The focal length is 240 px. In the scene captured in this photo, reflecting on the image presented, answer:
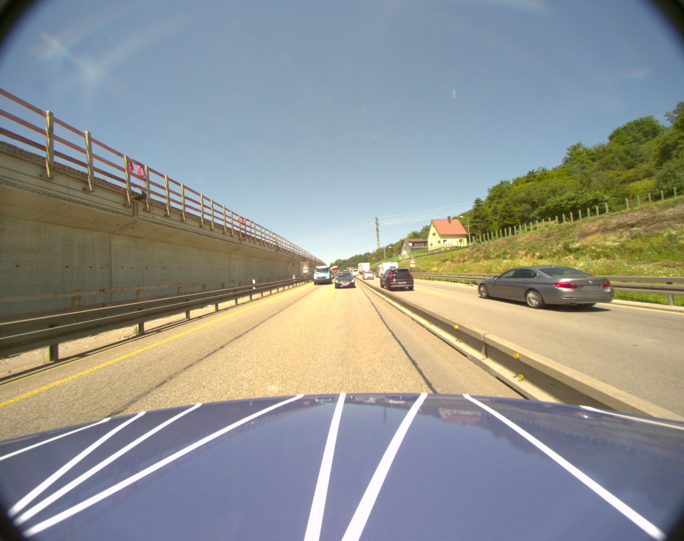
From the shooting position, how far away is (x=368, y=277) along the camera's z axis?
122ft

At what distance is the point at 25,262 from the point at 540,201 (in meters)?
74.4

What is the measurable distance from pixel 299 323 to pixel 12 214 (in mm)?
8358

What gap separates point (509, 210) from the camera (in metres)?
53.1

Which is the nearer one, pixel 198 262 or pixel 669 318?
pixel 669 318

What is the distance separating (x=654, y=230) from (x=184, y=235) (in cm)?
2956

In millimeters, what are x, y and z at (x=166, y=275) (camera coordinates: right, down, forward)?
(-9265, 145, 12553)

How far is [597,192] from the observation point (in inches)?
1173

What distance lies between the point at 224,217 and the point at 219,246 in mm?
2055

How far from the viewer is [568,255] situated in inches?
778

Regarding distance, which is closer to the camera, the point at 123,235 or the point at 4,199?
the point at 4,199

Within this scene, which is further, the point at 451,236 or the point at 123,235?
the point at 451,236

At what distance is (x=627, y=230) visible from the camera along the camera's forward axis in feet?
58.2

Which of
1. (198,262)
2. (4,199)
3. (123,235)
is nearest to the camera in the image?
(4,199)

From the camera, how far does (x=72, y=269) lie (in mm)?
8257

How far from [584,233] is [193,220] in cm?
2954

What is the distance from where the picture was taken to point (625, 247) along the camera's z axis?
1595 cm

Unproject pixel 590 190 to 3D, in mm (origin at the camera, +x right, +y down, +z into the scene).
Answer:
(36876, -12345, 35890)

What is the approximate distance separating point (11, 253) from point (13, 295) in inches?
46.2

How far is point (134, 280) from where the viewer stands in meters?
10.6

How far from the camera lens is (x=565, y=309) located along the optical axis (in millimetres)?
6957

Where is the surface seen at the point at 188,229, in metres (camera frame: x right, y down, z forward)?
(-8.37, -2.35, 12.99)

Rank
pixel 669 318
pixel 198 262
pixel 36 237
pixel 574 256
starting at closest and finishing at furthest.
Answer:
pixel 669 318 → pixel 36 237 → pixel 198 262 → pixel 574 256
